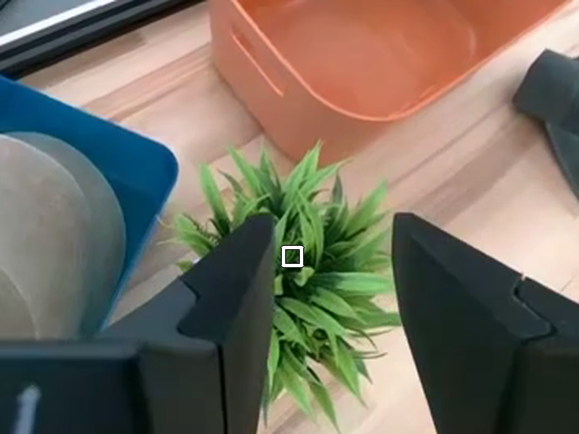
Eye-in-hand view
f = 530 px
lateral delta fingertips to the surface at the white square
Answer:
For the surface at the white square: 8 mm to the left.
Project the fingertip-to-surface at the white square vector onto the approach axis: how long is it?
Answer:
The surface at the white square is 123 mm ahead.
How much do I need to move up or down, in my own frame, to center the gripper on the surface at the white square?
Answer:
The surface at the white square is 78 mm down.
